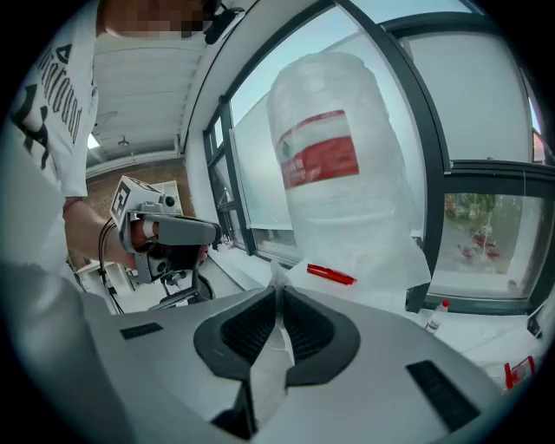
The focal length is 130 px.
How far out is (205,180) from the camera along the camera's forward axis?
2163mm

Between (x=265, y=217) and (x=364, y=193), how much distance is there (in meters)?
1.27

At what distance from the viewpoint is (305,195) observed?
0.21 meters

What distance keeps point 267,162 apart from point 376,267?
1172 mm

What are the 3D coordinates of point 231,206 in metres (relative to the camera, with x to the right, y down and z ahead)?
(-0.705, -0.225, 1.848)

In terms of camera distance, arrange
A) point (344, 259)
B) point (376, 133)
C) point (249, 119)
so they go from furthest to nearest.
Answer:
1. point (249, 119)
2. point (344, 259)
3. point (376, 133)

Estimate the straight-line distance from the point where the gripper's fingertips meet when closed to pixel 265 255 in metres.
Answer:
1.56

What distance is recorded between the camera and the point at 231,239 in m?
2.34

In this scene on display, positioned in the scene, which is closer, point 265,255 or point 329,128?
point 329,128

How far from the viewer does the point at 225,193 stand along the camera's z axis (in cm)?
201.1

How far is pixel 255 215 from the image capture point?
154.2cm

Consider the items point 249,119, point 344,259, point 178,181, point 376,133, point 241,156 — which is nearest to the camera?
point 376,133

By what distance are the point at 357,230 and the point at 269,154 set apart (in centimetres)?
112.2

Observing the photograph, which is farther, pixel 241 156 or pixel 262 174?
pixel 241 156

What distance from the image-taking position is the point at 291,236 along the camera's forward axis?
128.4 centimetres

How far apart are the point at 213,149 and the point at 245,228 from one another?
1.61 meters

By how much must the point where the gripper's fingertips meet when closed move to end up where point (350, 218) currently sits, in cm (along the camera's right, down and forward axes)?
(11.2, -5.8, 7.4)

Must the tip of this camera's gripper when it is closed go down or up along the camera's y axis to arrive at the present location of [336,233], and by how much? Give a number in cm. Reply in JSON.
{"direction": "up", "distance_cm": 3.5}

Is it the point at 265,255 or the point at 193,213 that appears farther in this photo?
the point at 193,213

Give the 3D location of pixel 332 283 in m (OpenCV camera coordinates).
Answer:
(0.111, 0.130, 0.253)

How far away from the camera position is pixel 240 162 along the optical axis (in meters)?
1.47

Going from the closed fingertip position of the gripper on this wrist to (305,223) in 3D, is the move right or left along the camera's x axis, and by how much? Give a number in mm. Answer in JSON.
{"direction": "right", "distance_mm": 55}

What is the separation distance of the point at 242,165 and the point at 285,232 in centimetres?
94.6

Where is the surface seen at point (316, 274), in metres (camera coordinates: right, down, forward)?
(0.078, 0.110, 0.260)

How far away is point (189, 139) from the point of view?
6.358ft

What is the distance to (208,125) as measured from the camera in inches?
73.84

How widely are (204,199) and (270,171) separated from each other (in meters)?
1.66
